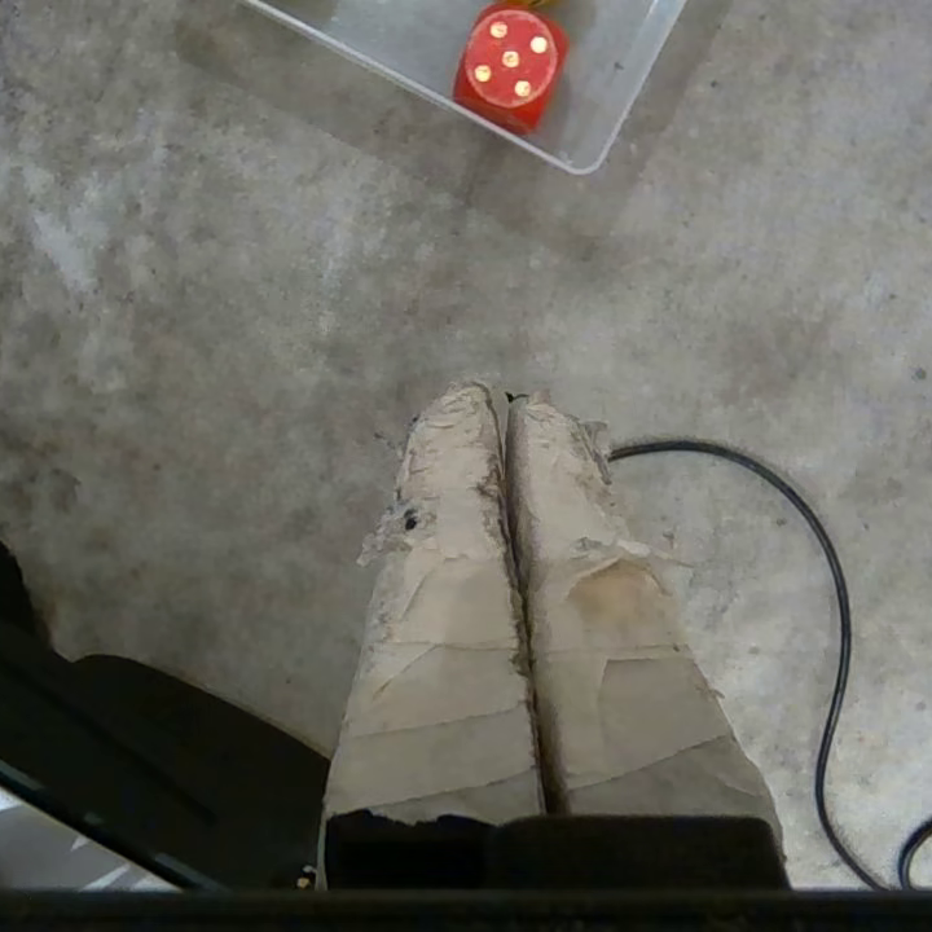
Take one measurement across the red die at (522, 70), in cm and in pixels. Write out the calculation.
Real span ≈ 4.8 cm
Edges: (467, 43), (554, 86)
Apparent span = √((554 - 467)² + (86 - 43)²) = 97 px
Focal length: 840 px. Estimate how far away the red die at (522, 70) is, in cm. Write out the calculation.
Depth = focal length × real span / apparent span = 840 × 4.8 / 97 = 41.6 cm
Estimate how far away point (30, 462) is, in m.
0.528
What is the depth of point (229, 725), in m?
0.519
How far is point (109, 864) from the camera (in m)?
0.309
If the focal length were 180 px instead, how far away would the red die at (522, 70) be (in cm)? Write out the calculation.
Depth = focal length × real span / apparent span = 180 × 4.8 / 97 = 8.9 cm
